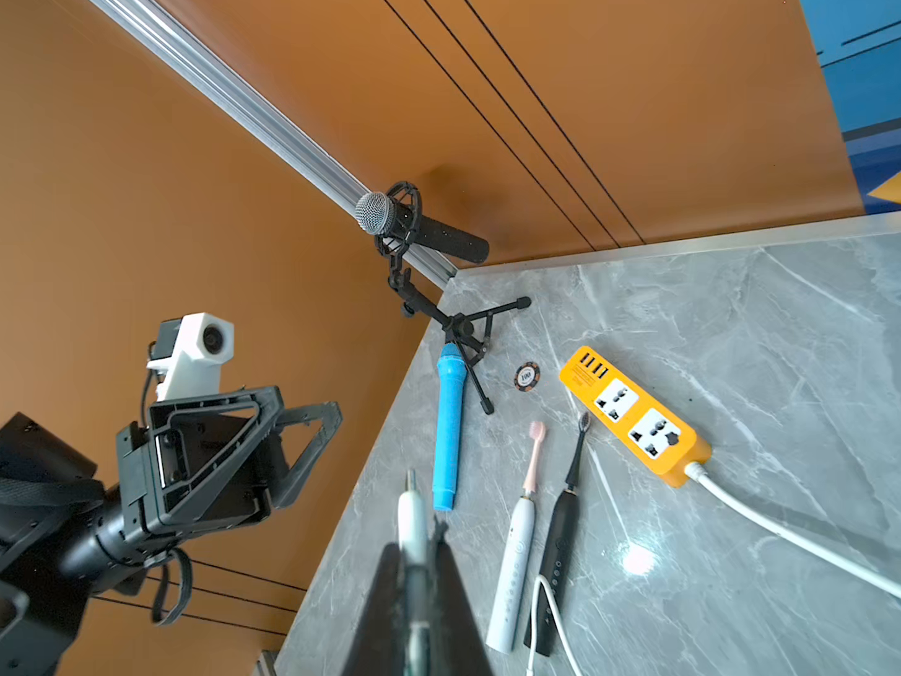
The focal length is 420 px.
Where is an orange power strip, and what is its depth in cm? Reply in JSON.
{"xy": [662, 440], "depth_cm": 37.0}
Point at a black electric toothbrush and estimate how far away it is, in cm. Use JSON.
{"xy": [563, 520], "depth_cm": 41.5}
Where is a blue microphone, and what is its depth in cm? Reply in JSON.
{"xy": [452, 368], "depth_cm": 63.0}
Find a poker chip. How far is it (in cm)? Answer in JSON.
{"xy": [526, 376], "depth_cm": 56.5}
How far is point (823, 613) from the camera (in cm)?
27.4
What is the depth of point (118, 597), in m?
0.605
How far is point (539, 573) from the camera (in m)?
0.427
